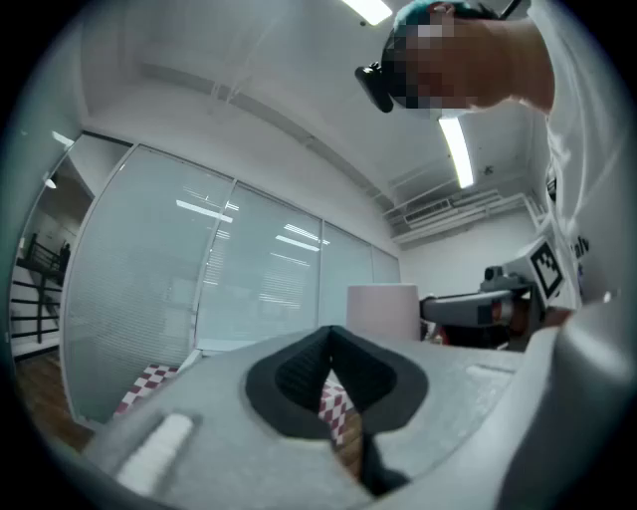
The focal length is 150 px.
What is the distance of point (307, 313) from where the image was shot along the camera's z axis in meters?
1.589

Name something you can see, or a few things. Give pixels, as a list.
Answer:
- cup (380, 312)

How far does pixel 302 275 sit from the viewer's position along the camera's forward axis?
166.8 centimetres

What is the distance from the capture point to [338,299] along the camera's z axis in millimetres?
1937

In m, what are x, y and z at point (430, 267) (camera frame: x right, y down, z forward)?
(2.563, 0.299, 3.064)

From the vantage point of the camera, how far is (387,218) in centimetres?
359.0

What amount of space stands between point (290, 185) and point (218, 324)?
5.722 ft

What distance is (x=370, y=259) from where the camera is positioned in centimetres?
264.6

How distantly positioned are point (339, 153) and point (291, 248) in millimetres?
1729

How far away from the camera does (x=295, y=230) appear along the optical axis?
175.7cm

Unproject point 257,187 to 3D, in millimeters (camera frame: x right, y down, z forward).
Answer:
(-716, -754, 1533)

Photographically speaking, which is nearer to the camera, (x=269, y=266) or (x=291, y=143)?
(x=269, y=266)

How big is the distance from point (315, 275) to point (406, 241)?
9.191 ft

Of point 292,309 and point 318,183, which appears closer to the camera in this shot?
point 292,309

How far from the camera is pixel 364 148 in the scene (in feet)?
6.832

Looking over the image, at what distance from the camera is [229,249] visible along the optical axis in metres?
1.231

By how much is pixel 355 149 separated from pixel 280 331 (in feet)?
8.931
